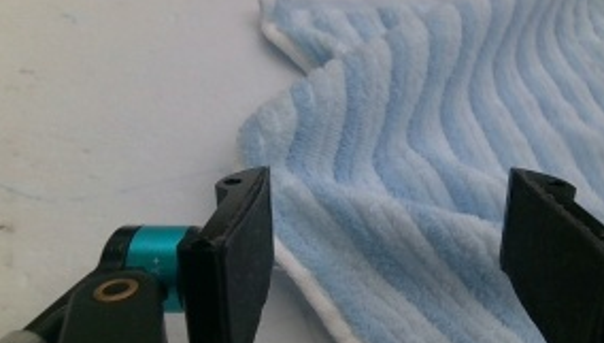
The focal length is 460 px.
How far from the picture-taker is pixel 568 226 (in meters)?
0.08

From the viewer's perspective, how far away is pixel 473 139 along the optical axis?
0.614ft

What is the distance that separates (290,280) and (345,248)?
0.063 feet

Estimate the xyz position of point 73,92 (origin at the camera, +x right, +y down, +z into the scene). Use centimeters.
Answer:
(-8.2, -2.8, 17.5)

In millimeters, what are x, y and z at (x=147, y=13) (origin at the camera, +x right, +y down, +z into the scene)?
(-67, -69, 210)

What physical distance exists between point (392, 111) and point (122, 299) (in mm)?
136

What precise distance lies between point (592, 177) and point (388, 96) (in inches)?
3.79

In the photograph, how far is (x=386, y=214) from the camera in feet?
0.44

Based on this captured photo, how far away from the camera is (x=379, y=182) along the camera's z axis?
16.5cm

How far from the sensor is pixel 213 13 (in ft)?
0.71

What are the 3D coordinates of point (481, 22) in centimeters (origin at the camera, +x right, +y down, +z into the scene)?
(8.4, -6.9, 20.9)

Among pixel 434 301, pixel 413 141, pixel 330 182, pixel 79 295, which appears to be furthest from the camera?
pixel 413 141

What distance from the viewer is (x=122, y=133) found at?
6.55 inches

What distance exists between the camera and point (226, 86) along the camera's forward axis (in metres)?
0.19

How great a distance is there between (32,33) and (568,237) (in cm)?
20.1

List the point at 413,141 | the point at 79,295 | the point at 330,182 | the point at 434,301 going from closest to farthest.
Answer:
the point at 79,295 < the point at 434,301 < the point at 330,182 < the point at 413,141

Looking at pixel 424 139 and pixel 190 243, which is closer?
pixel 190 243

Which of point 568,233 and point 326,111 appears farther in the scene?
point 326,111

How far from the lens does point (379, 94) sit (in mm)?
178

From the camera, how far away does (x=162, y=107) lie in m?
0.18

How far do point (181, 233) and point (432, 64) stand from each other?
14.7cm

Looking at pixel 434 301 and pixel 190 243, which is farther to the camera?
pixel 434 301

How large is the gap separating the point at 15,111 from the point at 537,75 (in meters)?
0.22
